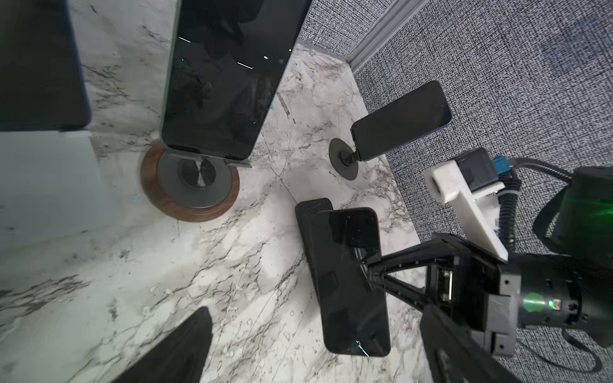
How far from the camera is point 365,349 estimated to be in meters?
0.24

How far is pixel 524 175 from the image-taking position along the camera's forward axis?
0.44 metres

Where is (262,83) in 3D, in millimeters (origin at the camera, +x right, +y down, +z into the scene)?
(-40, -80, 163)

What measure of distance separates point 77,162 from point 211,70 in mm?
138

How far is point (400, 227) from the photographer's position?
19.41 inches

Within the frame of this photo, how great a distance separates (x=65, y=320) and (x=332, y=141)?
38.8 centimetres

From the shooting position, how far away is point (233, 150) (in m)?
0.19

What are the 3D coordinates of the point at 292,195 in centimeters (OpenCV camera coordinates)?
(-3.4, -0.1, 31.7)

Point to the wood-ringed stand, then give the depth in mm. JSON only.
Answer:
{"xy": [199, 179], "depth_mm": 225}

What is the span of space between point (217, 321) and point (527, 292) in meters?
0.27

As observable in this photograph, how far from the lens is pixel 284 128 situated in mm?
349

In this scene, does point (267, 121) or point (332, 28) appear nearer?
point (267, 121)

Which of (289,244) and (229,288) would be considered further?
(289,244)

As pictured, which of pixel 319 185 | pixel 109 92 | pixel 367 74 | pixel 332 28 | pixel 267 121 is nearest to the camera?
pixel 109 92

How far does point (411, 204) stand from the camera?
609 millimetres

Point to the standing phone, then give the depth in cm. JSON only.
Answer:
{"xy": [228, 76], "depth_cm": 14.9}

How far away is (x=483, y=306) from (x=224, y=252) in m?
0.24

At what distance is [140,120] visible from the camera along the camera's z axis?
0.22 metres

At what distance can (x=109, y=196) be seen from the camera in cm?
18.4
